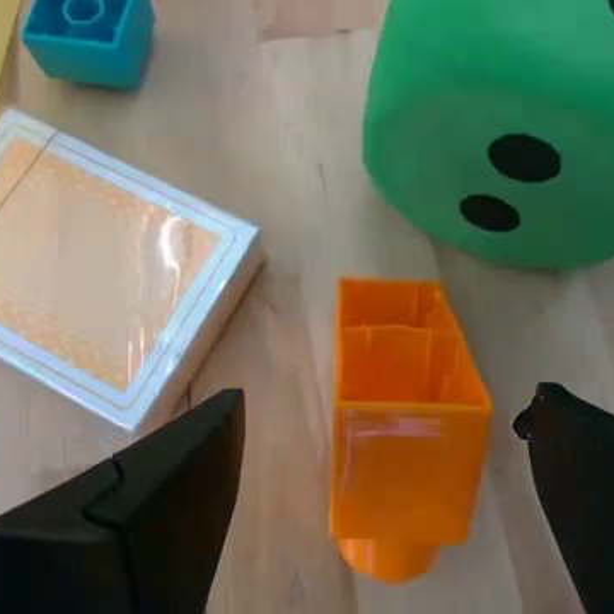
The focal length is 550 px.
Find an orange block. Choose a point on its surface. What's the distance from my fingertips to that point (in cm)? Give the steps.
Where the fingertips would meet: pixel (386, 409), depth ≈ 11.0 cm
Orange block: pixel (403, 418), depth ≈ 10.8 cm
Forward = object depth − fingertip depth = 10.8 − 11.0 = -0.2 cm
Right of the fingertips ≈ 0.3 cm
Down from the fingertips ≈ 0.2 cm
Straight-line distance = √(forward² + right² + down²) = √((-0.2)² + 0.3² + 0.2²) = 0.4 cm
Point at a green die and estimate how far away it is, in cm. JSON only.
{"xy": [570, 111], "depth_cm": 11.1}
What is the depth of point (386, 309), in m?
0.151
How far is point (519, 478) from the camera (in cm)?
15.8
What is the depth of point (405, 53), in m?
0.121
